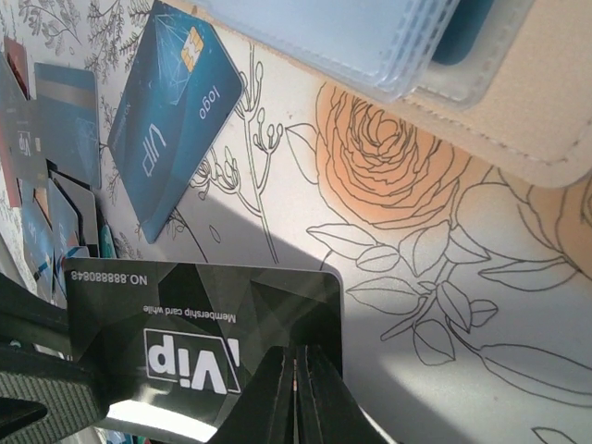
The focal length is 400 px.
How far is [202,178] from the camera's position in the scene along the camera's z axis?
12.6 cm

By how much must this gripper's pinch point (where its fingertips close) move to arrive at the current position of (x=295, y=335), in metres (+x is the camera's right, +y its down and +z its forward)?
(-0.001, -0.007, 0.002)

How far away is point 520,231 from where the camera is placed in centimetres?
6.3

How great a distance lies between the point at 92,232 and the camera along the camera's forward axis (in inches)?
7.93

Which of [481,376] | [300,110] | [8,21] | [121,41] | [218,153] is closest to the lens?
[481,376]

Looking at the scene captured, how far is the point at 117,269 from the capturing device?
0.113m

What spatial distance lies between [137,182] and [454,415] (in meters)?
0.137

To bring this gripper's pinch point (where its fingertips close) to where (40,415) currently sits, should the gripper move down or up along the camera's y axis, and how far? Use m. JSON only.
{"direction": "down", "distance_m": 0.021}

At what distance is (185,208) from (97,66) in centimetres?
8.8

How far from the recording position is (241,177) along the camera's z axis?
4.38 inches

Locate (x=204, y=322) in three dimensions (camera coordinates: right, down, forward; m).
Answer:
(-0.025, 0.027, 0.106)

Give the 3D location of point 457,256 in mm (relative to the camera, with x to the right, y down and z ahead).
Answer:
(29, 6, 71)

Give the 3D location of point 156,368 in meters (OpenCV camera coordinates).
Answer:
(-0.040, 0.042, 0.113)

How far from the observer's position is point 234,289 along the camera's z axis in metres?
0.102

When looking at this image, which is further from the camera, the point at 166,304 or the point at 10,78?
the point at 10,78

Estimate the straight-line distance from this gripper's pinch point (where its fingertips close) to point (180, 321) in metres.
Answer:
0.036

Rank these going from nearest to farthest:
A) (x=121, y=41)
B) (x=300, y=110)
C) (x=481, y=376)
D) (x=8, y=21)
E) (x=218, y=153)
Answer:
(x=481, y=376)
(x=300, y=110)
(x=218, y=153)
(x=121, y=41)
(x=8, y=21)

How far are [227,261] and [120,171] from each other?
0.079 m

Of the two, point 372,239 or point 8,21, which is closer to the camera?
point 372,239

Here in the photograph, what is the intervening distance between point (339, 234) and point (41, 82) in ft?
0.722

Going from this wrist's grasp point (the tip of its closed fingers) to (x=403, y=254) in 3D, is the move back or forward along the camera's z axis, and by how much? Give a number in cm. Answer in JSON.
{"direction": "back", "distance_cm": 1.7}

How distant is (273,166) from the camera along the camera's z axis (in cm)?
10.1

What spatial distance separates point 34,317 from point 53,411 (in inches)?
1.22

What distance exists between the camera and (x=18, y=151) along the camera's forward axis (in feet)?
0.955

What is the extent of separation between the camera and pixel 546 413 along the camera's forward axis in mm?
64

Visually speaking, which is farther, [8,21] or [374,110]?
[8,21]
